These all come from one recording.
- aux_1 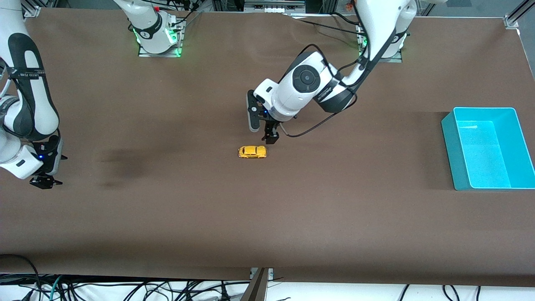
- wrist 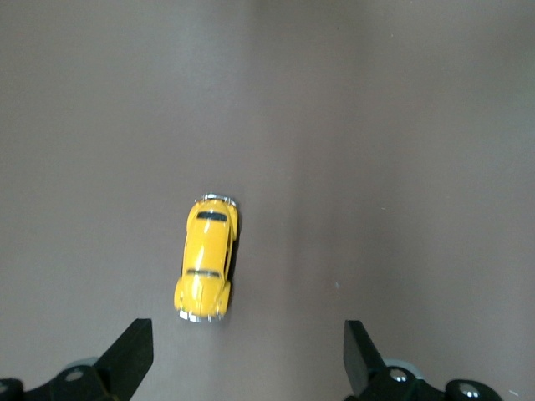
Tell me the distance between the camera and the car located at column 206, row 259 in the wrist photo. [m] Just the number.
0.28
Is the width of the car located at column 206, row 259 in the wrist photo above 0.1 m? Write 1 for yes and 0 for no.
0
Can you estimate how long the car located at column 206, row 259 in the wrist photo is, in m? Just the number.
0.12
